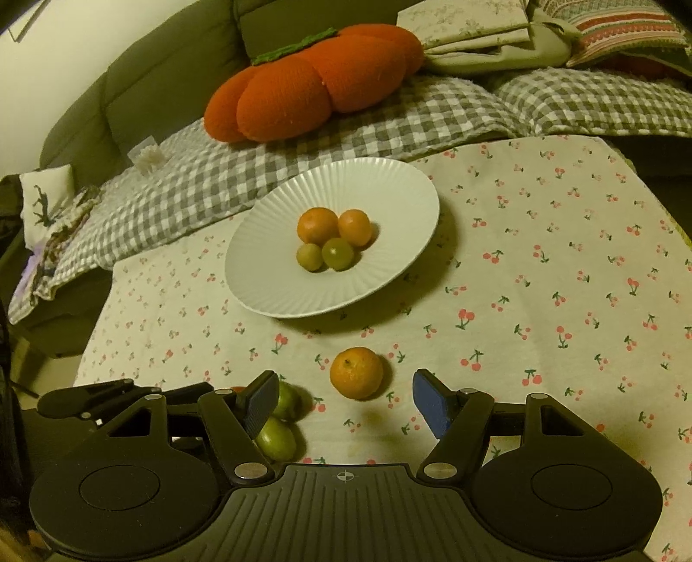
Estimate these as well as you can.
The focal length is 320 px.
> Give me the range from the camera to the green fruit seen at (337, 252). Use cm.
28.3 centimetres.
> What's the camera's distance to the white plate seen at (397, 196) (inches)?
11.9 inches.
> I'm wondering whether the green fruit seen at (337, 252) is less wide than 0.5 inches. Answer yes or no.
No.
